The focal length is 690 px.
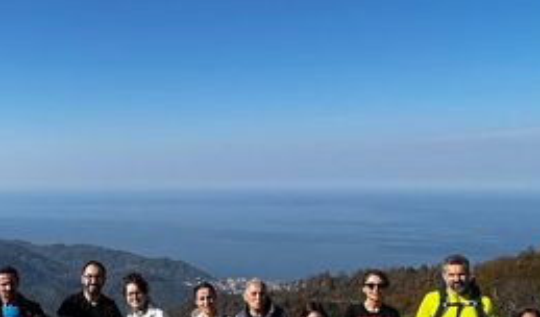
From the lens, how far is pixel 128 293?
6.86 m

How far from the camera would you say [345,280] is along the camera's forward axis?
5746 centimetres

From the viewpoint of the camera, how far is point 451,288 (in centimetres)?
768

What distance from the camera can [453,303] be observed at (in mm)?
7626

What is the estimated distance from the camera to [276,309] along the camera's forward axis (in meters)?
7.39

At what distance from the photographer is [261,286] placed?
7102 mm

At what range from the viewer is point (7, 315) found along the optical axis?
6533 millimetres
